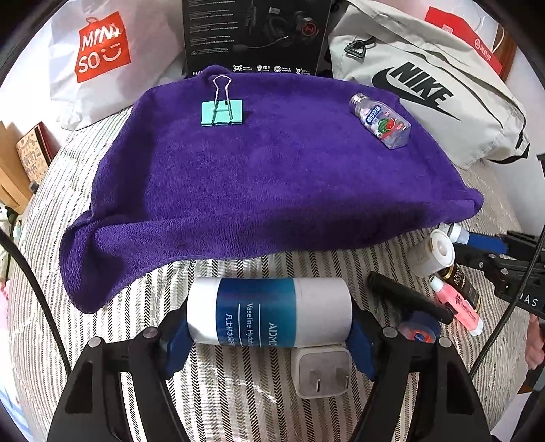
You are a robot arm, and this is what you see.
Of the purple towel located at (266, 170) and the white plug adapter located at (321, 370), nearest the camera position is the white plug adapter.
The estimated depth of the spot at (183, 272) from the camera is 12.4 cm.
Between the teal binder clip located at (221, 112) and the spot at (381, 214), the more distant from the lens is the teal binder clip located at (221, 112).
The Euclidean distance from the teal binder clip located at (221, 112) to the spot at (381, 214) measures 17.4 cm.
